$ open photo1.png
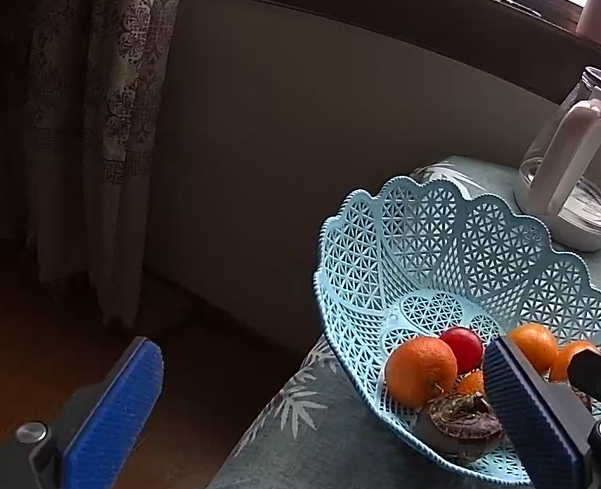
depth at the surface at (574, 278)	27.4 cm
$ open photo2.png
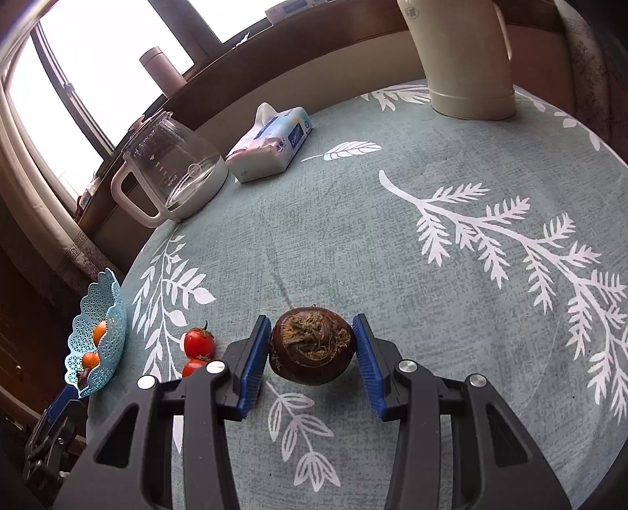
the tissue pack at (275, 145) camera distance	28.7 cm
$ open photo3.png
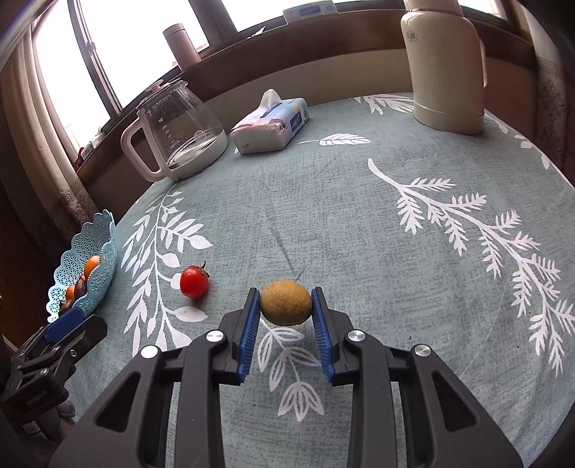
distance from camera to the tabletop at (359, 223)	17.4 cm
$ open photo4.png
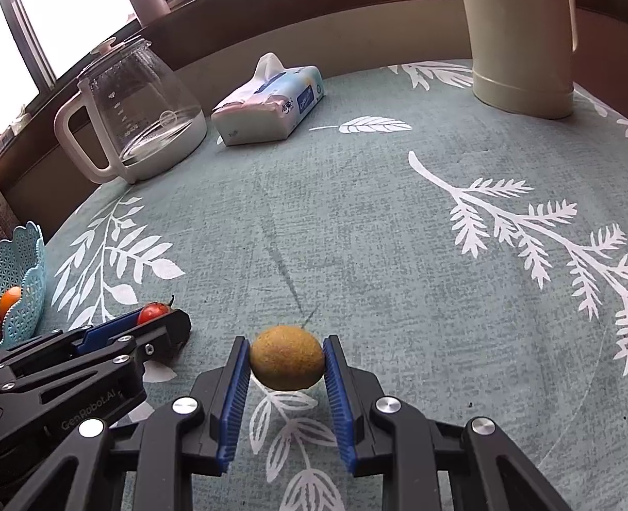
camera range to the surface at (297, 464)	11.0 cm
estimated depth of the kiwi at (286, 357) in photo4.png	10.8 cm
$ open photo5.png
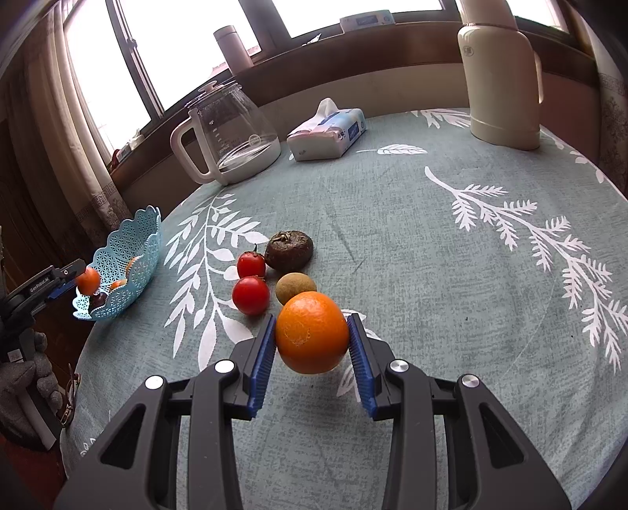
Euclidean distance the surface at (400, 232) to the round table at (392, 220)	1.9 cm
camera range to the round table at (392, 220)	20.7 cm
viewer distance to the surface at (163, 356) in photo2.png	19.9 cm
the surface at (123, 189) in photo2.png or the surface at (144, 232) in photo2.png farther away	the surface at (144, 232) in photo2.png
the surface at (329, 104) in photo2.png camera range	45.1 cm
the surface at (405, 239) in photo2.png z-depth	15.5 cm
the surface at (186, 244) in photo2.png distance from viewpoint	31.4 cm
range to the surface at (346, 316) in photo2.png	14.4 cm
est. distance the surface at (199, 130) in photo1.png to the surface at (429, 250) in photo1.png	69.2 cm
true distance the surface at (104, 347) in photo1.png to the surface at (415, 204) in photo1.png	97.9 cm
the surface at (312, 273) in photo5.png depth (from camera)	19.7 cm
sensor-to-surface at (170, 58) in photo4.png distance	48.0 cm
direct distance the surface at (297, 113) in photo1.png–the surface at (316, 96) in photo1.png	5.1 cm
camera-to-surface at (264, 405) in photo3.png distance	10.5 cm
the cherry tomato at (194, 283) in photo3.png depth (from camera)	17.2 cm
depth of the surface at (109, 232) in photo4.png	30.0 cm
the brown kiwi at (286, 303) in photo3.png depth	10.8 cm
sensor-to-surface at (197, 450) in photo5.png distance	4.0 cm
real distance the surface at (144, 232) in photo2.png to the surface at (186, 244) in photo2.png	60.1 cm
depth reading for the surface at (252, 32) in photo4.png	45.1 cm
